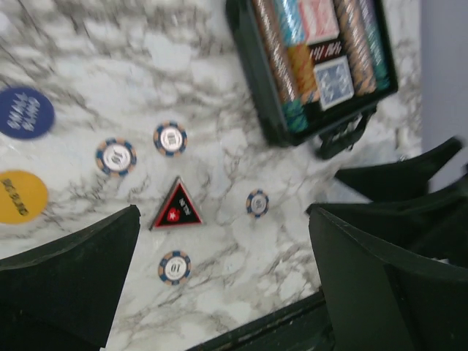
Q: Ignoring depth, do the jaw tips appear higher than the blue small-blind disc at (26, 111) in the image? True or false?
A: False
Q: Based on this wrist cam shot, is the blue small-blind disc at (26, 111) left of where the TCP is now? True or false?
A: True
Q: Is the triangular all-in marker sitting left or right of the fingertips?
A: Left
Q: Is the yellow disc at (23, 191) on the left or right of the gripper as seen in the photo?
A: Left
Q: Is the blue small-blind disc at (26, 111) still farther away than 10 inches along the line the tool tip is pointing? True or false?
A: False
